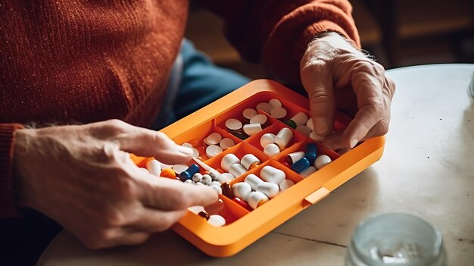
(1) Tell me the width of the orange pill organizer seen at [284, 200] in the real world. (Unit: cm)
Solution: 11.1 cm
